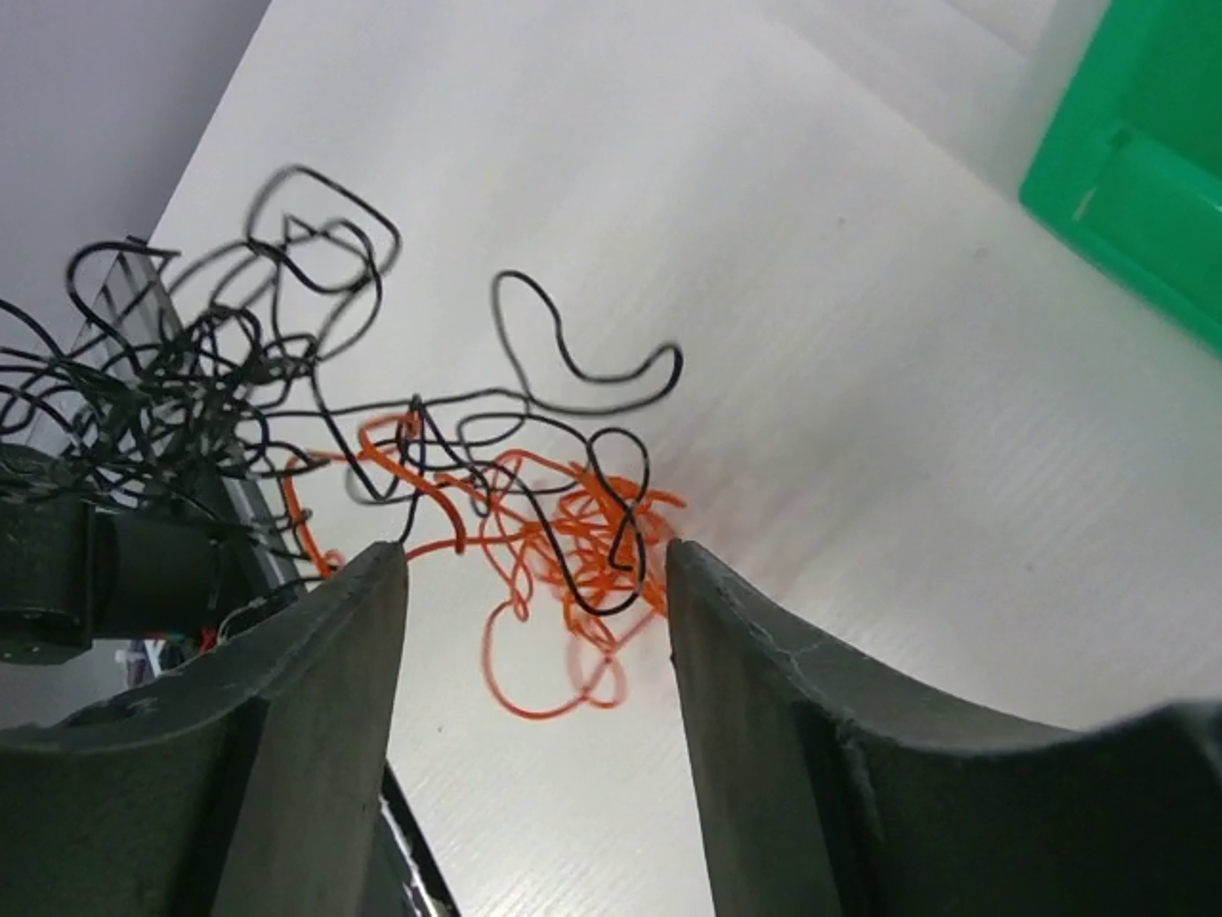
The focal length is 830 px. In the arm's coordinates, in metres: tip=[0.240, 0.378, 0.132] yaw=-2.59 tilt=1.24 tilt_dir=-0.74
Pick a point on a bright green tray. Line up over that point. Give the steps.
Bright green tray: pixel (1188, 182)
Going straight down, the gripper lands at: (799, 601)
Gap right in the image ≈ 0.105 m
Gap up in the image ≈ 0.071 m
Image right, in the arm's axes = (cos(yaw), sin(yaw)) = (cos(-2.59), sin(-2.59)) = (-0.852, -0.524)
Image up, in the arm's axes = (-sin(yaw), cos(yaw)) = (0.524, -0.852)
Move = gap right × image right + gap up × image up = 0.105 × (-0.852, -0.524) + 0.071 × (0.524, -0.852) = (-0.052, -0.116) m
Goal = tip + move = (0.240, 0.378) + (-0.052, -0.116) = (0.188, 0.262) m
Distance to move = √((-0.052)² + (-0.116)²) = 0.127 m
Lined up before moving (within 0.02 m)? 0.127 ≥ 0.02, so no
